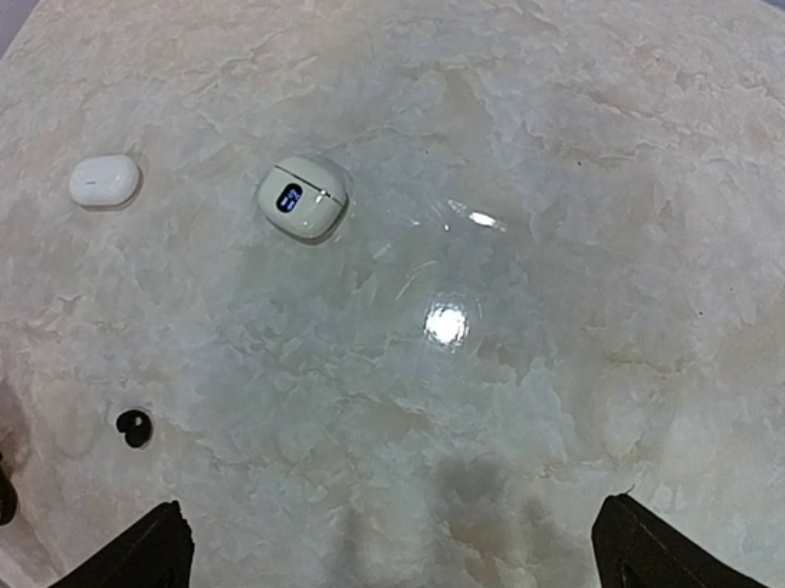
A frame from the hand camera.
In the image, does the patch-top white case at pixel 302,197 appear to the left of the gripper? -> yes
In terms of horizontal position, does the plain white case at pixel 105,180 sit left of the gripper? -> yes
Would the fingertips undershoot the patch-top white case at pixel 302,197 if the gripper advanced 400 mm? -> no
Would the fingertips undershoot the plain white case at pixel 105,180 if the gripper advanced 400 mm? -> no
